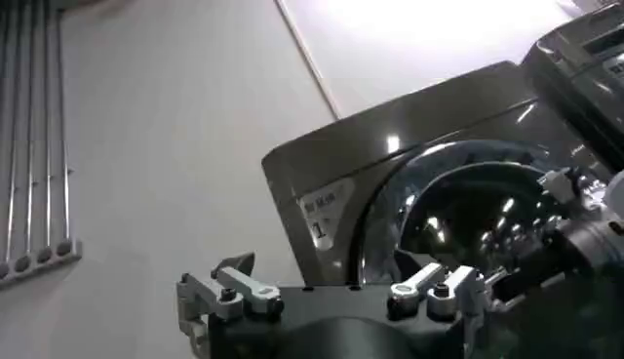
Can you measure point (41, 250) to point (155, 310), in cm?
60 cm

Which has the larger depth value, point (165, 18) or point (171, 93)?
Point (165, 18)

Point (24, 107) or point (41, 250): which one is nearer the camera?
Point (41, 250)

